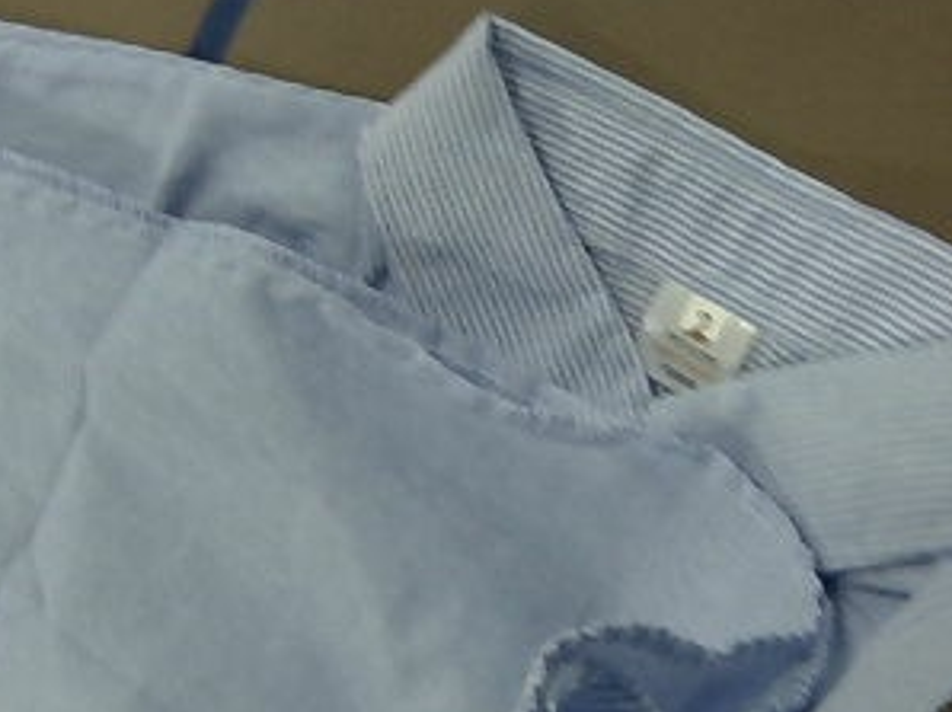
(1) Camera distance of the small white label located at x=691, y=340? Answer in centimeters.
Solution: 35.3
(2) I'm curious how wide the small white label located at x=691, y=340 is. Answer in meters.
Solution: 0.025
